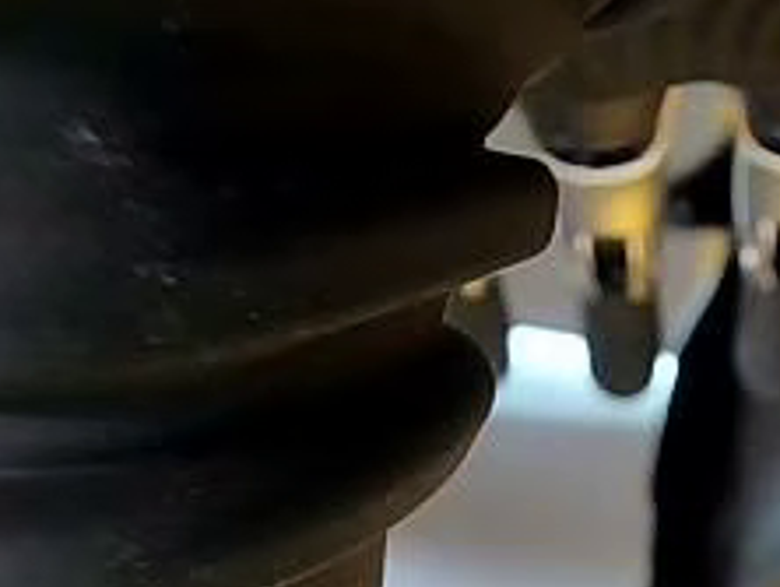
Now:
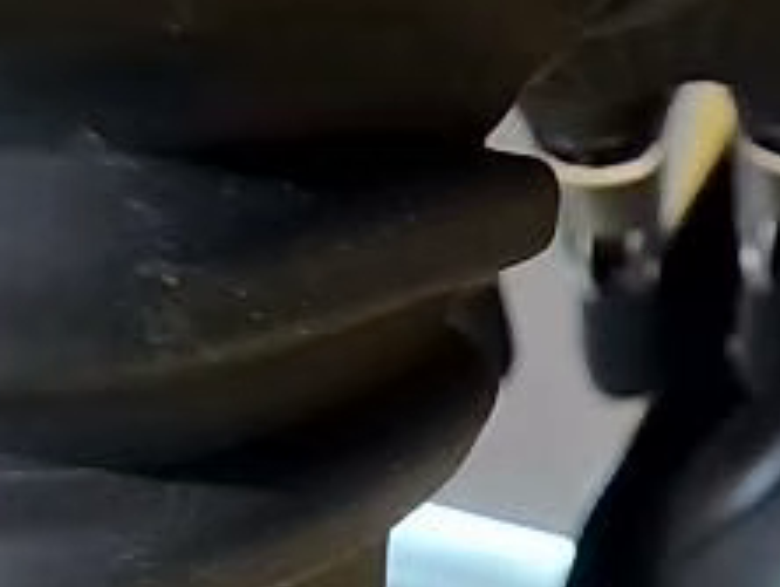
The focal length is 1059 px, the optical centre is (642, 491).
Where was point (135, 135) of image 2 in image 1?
on the gripper
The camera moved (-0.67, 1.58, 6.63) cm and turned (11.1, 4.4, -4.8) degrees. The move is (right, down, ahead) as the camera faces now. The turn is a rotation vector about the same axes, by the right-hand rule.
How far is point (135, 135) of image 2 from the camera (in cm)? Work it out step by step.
In image 1: it moves with the camera, so can't triangulate
Estimated depth ≈ 4.9 cm
